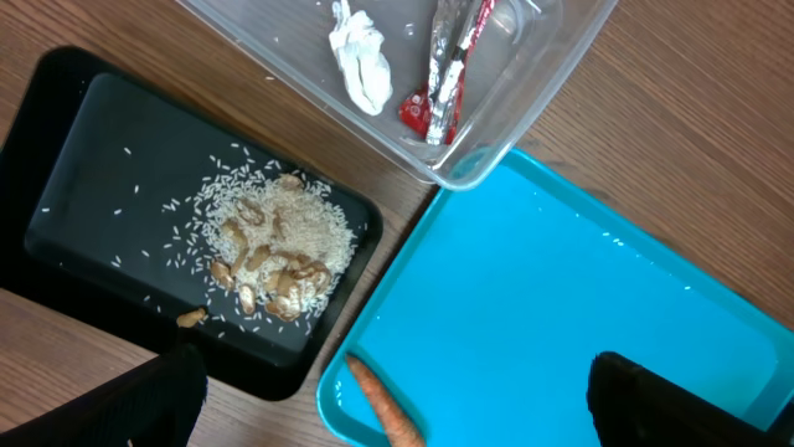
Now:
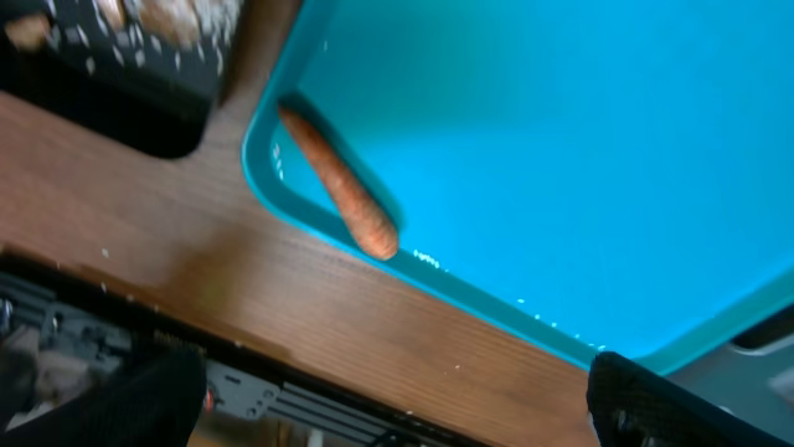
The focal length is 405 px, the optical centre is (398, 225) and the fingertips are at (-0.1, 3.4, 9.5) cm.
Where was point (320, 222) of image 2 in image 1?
[367, 438]
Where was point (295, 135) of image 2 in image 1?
[357, 375]
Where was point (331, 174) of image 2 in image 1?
[381, 402]
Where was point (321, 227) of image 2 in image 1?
[369, 443]
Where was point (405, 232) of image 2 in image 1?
[430, 442]
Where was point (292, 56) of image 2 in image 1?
[360, 324]
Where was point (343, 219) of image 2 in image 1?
[387, 435]
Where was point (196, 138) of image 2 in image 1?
[298, 386]
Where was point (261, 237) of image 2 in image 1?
out of view
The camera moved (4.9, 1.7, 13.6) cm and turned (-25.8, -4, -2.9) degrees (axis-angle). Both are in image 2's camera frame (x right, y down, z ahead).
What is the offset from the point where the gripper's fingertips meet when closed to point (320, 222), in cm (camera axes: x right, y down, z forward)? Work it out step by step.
In image 1: (367, 438)
Lens distortion: small
Without the rotation = (367, 438) rotated by (25.8, 4, 2.9) degrees = (393, 238)
Parallax in x = 393 - 320 = 73 px
Pixels from centre = 393 - 398 = -5 px
Depth = (focal length * move right - pixels from centre * move ahead) / parallax = (405 * 4.9 - (-5) * 13.6) / 73 = (1984.5 - (-68)) / 73 = 2052.5 / 73 = 28.1 cm
Right of the camera = (x - centre x) * depth / focal length = (320 - 398) * 28.1 / 405 = -5.4 cm
Down from the camera = (y - centre y) * depth / focal length = (222 - 225) * 28.1 / 405 = -0.2 cm
From the fingertips = (right, down, depth) - fingertips = (-5.4, -0.2, 28.1) - (-0.1, 3.4, 9.5) = (-5.3, -3.6, 18.6) cm
Between the fingers? no
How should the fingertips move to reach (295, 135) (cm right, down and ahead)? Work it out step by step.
In image 1: (357, 375)
Lens distortion: small
Without the rotation = (357, 375) rotated by (25.8, 4, 2.9) degrees = (385, 185)
Parallax in x = 385 - 295 = 90 px
Pixels from centre = 385 - 398 = -13 px
Depth = (focal length * move right - pixels from centre * move ahead) / parallax = (405 * 4.9 - (-13) * 13.6) / 90 = (1984.5 - (-176.8)) / 90 = 2161.3 / 90 = 24.0 cm
Right of the camera = (x - centre x) * depth / focal length = (295 - 398) * 24.0 / 405 = -6.1 cm
Down from the camera = (y - centre y) * depth / focal length = (135 - 225) * 24.0 / 405 = -5.3 cm
From the fingertips = (right, down, depth) - fingertips = (-6.1, -5.3, 24.0) - (-0.1, 3.4, 9.5) = (-6.0, -8.7, 14.5) cm
Between the fingers? no
